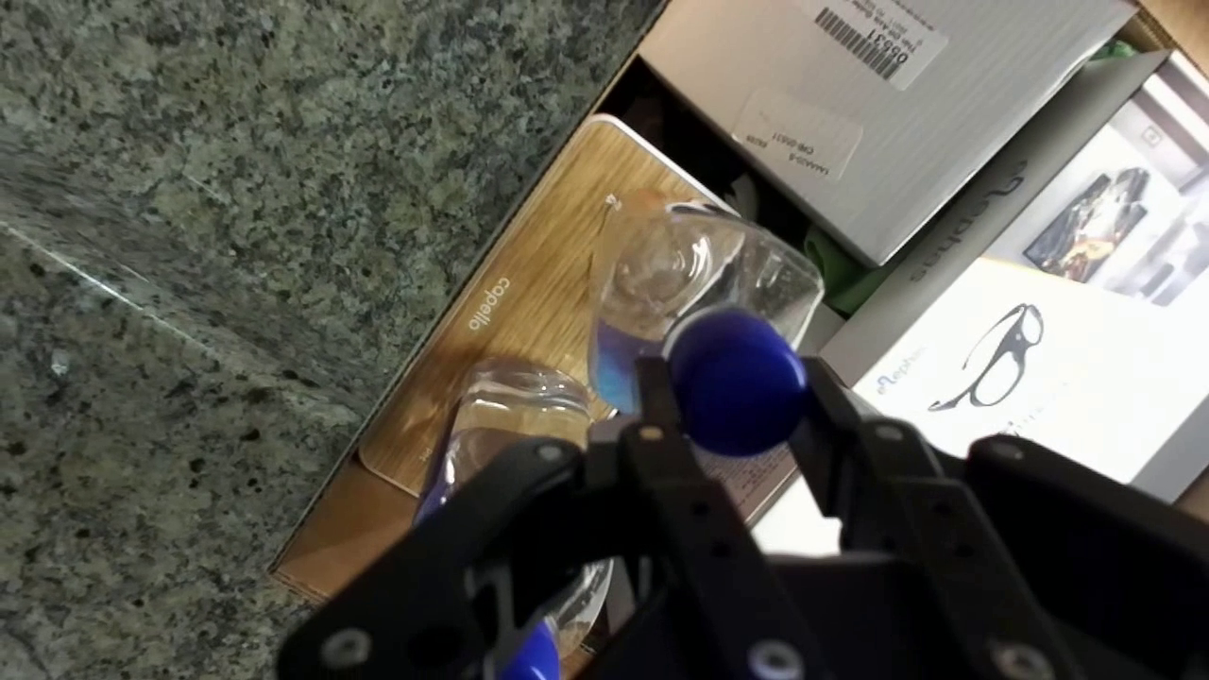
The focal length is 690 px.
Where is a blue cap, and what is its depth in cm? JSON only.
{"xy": [737, 365], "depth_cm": 15.3}
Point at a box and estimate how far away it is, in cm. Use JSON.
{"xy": [866, 95], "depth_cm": 28.7}
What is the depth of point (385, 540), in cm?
30.6
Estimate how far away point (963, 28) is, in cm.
27.6
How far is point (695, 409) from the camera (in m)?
0.155
